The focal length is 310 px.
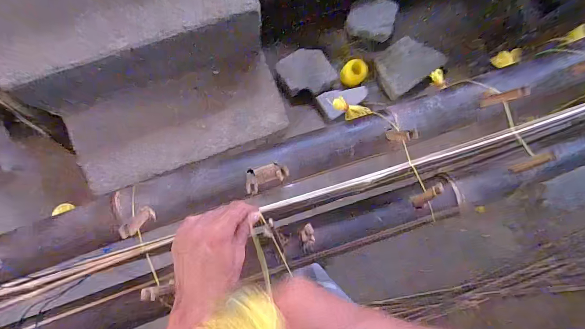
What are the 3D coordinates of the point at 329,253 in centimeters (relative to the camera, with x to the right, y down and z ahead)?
(4.7, 11.5, 40.7)

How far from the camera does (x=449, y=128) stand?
456mm

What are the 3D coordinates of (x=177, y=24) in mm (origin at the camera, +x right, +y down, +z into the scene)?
(-348, -421, 941)

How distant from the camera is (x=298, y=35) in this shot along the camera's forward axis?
1339 millimetres

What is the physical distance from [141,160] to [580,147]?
3.984 feet

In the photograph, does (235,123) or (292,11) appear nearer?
(235,123)

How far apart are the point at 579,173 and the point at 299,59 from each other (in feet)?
3.399

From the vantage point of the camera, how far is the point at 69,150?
3.432ft

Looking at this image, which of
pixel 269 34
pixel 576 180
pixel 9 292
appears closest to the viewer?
pixel 9 292

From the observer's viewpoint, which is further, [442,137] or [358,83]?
[358,83]

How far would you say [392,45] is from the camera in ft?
4.522

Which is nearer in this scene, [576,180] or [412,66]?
[576,180]

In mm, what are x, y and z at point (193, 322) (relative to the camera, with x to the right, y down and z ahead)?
(-94, 149, 290)

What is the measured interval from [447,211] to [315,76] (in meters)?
1.030

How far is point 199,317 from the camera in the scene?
0.293 m

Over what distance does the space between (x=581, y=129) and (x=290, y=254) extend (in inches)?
18.53

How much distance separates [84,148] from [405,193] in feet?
3.513

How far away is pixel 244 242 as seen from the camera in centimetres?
34.8

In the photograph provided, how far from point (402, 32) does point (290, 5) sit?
1.583ft

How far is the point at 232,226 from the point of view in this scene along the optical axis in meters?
0.332

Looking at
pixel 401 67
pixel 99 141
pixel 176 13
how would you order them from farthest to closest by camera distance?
pixel 401 67, pixel 99 141, pixel 176 13

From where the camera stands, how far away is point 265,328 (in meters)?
0.230

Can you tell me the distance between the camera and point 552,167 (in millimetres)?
529
